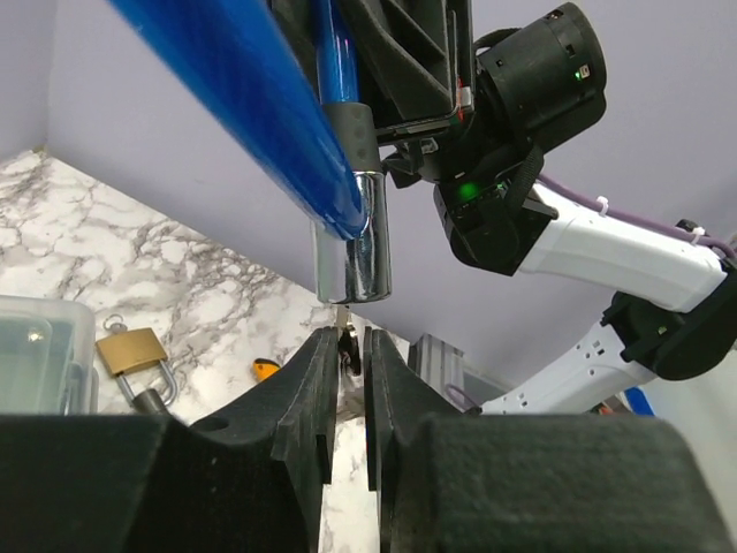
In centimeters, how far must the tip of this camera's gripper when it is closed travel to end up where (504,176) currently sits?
19.6

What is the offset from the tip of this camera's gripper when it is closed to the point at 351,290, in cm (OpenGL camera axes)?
(0.1, 1.6, 2.3)

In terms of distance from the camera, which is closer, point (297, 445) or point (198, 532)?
point (198, 532)

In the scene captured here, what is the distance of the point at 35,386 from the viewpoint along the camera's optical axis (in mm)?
275

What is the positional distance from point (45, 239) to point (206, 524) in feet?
2.372

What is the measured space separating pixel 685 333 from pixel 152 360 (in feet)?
1.863

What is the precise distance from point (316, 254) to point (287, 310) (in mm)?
636

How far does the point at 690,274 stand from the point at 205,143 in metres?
0.675

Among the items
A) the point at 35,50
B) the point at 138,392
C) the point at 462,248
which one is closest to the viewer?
the point at 462,248

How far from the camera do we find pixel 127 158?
2.476 feet

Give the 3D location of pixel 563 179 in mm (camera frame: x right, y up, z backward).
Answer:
(286, 154, -671)

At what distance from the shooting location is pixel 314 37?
138mm

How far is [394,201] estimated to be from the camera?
0.737 meters

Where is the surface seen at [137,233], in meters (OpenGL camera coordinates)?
(-0.371, 0.077, -0.708)

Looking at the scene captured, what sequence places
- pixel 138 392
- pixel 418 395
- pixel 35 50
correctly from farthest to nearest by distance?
1. pixel 35 50
2. pixel 138 392
3. pixel 418 395

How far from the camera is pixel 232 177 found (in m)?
0.750

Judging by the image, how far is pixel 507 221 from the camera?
0.299 m

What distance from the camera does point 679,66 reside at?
56.6cm

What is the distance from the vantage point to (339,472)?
1.914 ft

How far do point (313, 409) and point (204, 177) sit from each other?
2.439 ft

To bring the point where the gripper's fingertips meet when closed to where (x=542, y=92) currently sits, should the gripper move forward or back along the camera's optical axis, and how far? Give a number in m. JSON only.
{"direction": "forward", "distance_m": 0.113}

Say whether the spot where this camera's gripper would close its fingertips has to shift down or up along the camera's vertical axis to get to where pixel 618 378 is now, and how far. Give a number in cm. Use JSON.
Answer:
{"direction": "down", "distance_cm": 7.8}

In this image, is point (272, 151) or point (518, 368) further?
point (518, 368)

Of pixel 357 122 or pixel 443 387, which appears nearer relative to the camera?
pixel 357 122

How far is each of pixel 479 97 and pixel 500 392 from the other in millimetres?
710

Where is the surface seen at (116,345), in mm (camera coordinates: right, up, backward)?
(-307, -76, -539)

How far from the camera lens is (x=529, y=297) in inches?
31.52
